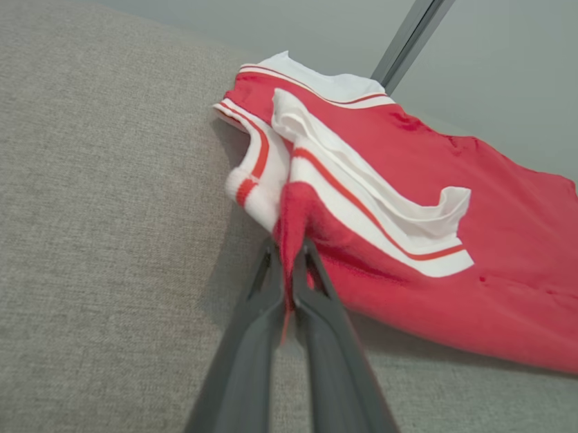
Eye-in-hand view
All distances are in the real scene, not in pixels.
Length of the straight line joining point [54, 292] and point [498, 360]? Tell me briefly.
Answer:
Point [54, 292] and point [498, 360] are 22.1 centimetres apart.
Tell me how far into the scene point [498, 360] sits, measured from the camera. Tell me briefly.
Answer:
Looking through the camera, point [498, 360] is about 19.0 centimetres away.
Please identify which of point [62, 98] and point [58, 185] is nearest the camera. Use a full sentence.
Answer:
Between point [58, 185] and point [62, 98], the nearer to the camera turns out to be point [58, 185].
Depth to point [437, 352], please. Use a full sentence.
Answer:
The distance from the camera to point [437, 352] comes out to 17.9 centimetres.
